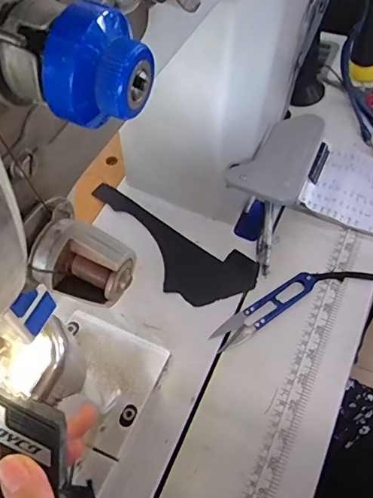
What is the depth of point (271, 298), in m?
0.45
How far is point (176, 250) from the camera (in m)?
0.48
